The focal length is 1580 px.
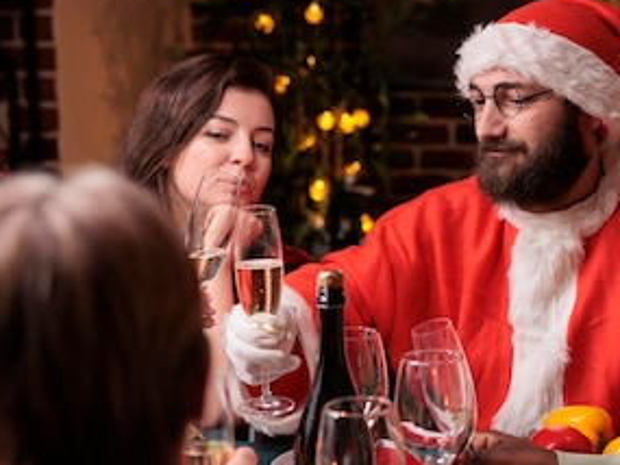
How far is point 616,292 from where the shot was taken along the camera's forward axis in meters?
2.47

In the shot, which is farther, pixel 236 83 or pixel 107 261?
pixel 236 83

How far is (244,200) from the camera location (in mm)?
2747

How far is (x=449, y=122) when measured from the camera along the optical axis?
5.52 meters

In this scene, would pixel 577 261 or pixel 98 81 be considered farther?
pixel 98 81

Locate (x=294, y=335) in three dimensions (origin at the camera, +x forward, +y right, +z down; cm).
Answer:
(214, -2, 14)

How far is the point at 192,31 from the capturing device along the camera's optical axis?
5486 mm

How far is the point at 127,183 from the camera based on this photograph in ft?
3.37

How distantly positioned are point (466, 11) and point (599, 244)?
299 cm

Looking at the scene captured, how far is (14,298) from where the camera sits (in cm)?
97

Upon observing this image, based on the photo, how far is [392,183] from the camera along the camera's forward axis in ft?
18.2

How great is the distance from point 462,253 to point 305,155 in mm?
2387

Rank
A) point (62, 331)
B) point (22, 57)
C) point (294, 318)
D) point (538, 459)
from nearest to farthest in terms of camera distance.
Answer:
1. point (62, 331)
2. point (538, 459)
3. point (294, 318)
4. point (22, 57)

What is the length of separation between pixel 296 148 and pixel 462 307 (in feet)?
7.74

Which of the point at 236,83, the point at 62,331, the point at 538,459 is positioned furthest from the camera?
the point at 236,83

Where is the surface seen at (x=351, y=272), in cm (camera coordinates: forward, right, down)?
(261, 7, 7)

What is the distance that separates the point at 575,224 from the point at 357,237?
246cm

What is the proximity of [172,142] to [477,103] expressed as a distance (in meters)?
0.55

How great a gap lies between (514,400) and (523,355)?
0.09m

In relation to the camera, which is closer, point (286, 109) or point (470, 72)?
point (470, 72)

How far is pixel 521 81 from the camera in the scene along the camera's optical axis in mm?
2597

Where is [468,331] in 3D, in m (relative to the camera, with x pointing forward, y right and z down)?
(2.56, 0.26, 0.16)

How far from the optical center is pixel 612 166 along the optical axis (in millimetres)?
2636
